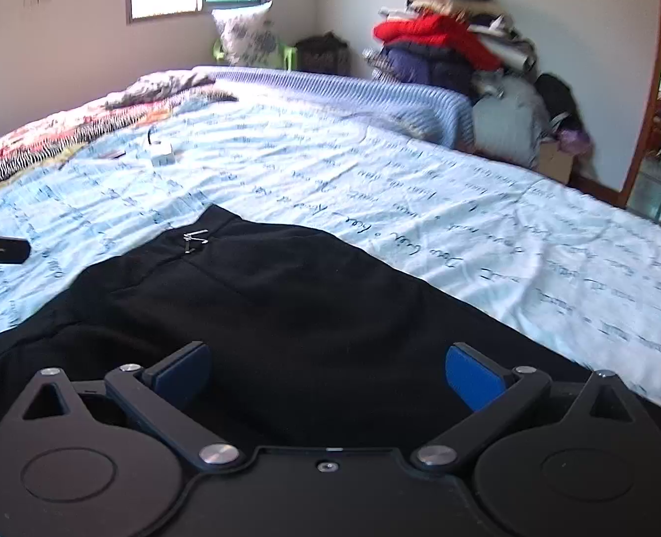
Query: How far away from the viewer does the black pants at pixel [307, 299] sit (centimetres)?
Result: Approximately 27.0 centimetres
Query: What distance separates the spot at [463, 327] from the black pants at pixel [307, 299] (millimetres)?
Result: Approximately 117 millimetres
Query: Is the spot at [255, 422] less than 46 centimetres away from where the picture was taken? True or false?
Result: True
